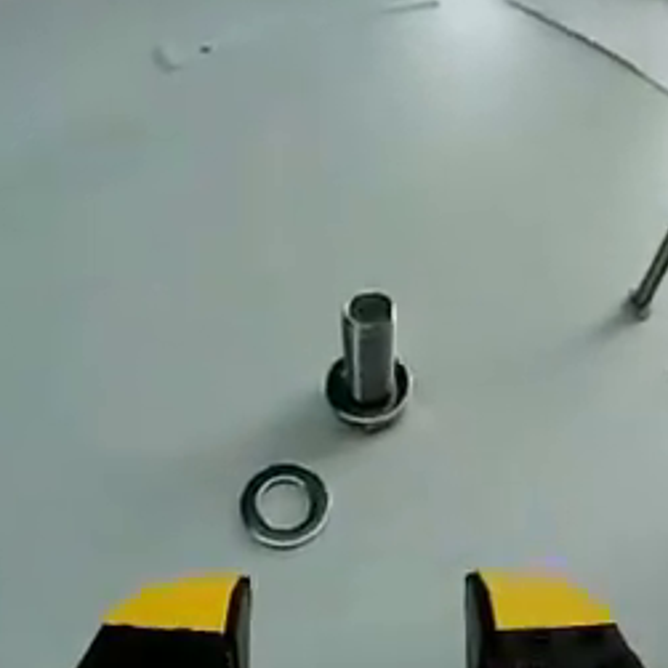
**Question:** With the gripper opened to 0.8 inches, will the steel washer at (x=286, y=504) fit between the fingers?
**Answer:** nope

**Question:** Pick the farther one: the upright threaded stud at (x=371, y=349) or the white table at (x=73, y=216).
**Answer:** white table

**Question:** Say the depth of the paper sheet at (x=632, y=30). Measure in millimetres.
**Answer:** 509

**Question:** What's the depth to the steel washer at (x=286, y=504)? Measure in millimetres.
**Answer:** 225

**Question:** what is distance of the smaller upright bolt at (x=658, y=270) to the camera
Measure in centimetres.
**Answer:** 25.0

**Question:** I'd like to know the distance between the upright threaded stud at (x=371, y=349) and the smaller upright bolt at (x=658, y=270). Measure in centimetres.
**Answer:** 15.7

